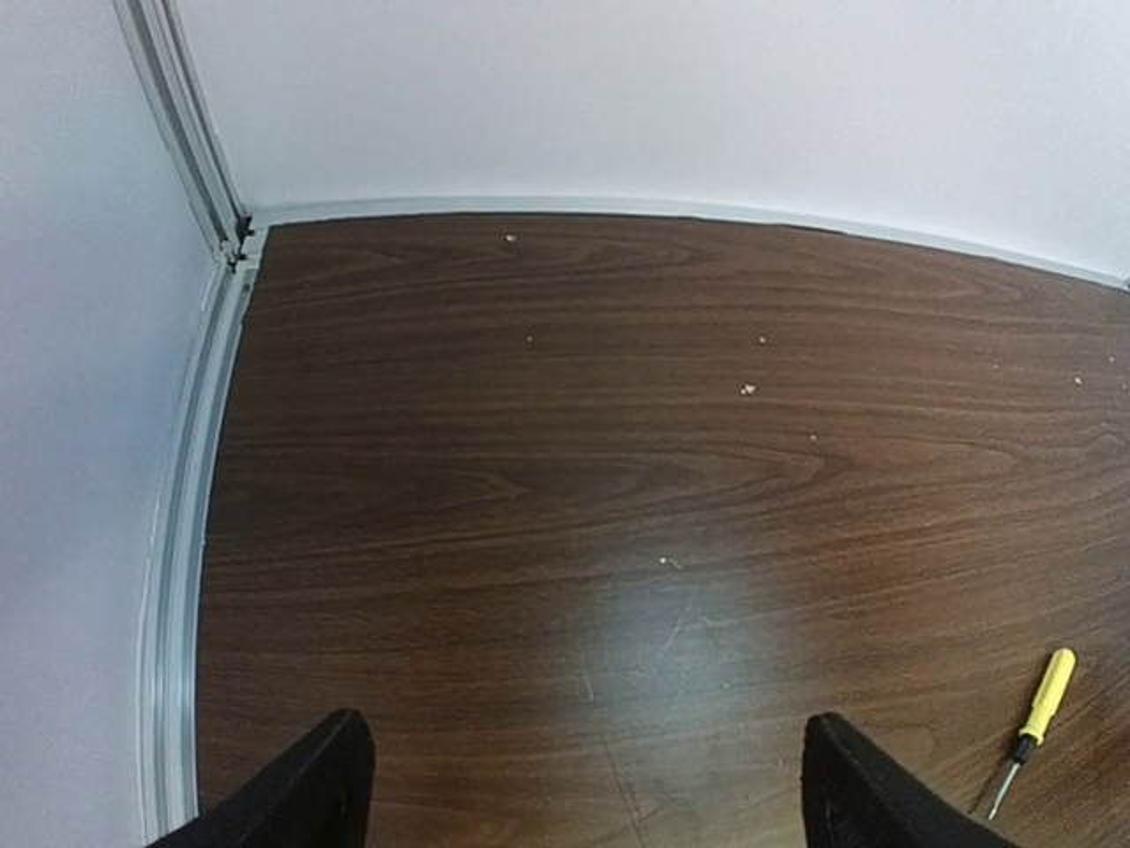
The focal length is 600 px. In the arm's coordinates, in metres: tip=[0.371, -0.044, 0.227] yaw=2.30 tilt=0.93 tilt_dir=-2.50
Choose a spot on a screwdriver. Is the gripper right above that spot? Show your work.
Screwdriver: pixel (1046, 705)
Where the gripper would land: (537, 743)
Offset right in the image ~ 0.351 m
Offset up in the image ~ -0.012 m (as if seen from straight overhead; perspective puts the point's pixel above the landing spot)
Image right, in the arm's axes = (cos(yaw), sin(yaw)) = (cos(2.30), sin(2.30)) = (-0.666, 0.746)
Image up, in the arm's axes = (-sin(yaw), cos(yaw)) = (-0.746, -0.666)
Move = offset right * image right + offset up * image up = 0.351 * (-0.666, 0.746) + (-0.012) * (-0.746, -0.666) = (-0.225, 0.270) m
Goal = tip + move = (0.371, -0.044) + (-0.225, 0.270) = (0.146, 0.226) m
Distance to move = sqrt((-0.225)**2 + 0.270**2) = 0.351 m
Lined up (within 0.02 m)? 0.351 >= 0.02, so no
